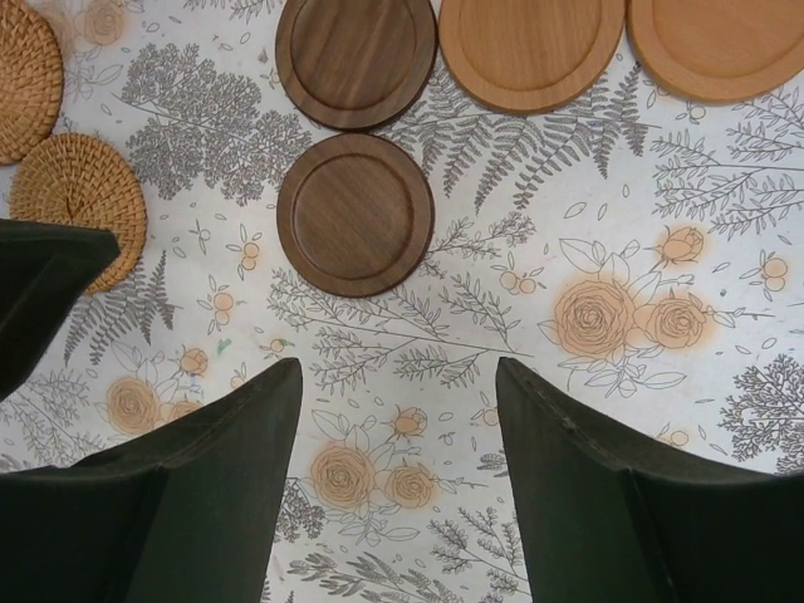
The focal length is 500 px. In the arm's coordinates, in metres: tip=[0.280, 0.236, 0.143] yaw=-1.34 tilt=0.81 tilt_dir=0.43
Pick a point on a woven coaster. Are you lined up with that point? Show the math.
Woven coaster: pixel (73, 181)
Going straight down, the gripper lands at: (448, 323)
Offset right in the image ≈ -0.232 m
Offset up in the image ≈ 0.084 m
Image right, in the arm's axes = (cos(yaw), sin(yaw)) = (cos(-1.34), sin(-1.34)) = (0.229, -0.973)
Image up, in the arm's axes = (-sin(yaw), cos(yaw)) = (0.973, 0.229)
Move = offset right × image right + offset up × image up = -0.232 × (0.229, -0.973) + 0.084 × (0.973, 0.229) = (0.029, 0.245) m
New position = tip + move = (0.280, 0.236) + (0.029, 0.245) = (0.309, 0.481) m
Distance to move = √(0.029² + 0.245²) = 0.247 m
Lined up (within 0.02 m)? 0.247 ≥ 0.02, so no
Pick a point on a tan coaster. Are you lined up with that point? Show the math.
Tan coaster: pixel (523, 55)
Going straight down, the gripper lands at: (448, 323)
Offset right in the image ≈ 0.039 m
Offset up in the image ≈ 0.138 m
Image right, in the arm's axes = (cos(yaw), sin(yaw)) = (cos(-1.34), sin(-1.34)) = (0.229, -0.973)
Image up, in the arm's axes = (-sin(yaw), cos(yaw)) = (0.973, 0.229)
Move = offset right × image right + offset up × image up = 0.039 × (0.229, -0.973) + 0.138 × (0.973, 0.229) = (0.143, -0.006) m
New position = tip + move = (0.280, 0.236) + (0.143, -0.006) = (0.423, 0.230) m
Distance to move = √(0.143² + (-0.006)²) = 0.143 m
Lined up (within 0.02 m)? 0.143 ≥ 0.02, so no
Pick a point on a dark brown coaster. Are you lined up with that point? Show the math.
Dark brown coaster: pixel (356, 210)
Going straight down, the gripper lands at: (448, 323)
Offset right in the image ≈ -0.050 m
Offset up in the image ≈ 0.062 m
Image right, in the arm's axes = (cos(yaw), sin(yaw)) = (cos(-1.34), sin(-1.34)) = (0.229, -0.973)
Image up, in the arm's axes = (-sin(yaw), cos(yaw)) = (0.973, 0.229)
Move = offset right × image right + offset up × image up = -0.050 × (0.229, -0.973) + 0.062 × (0.973, 0.229) = (0.049, 0.063) m
New position = tip + move = (0.280, 0.236) + (0.049, 0.063) = (0.329, 0.299) m
Distance to move = √(0.049² + 0.063²) = 0.080 m
Lined up (within 0.02 m)? 0.080 ≥ 0.02, so no
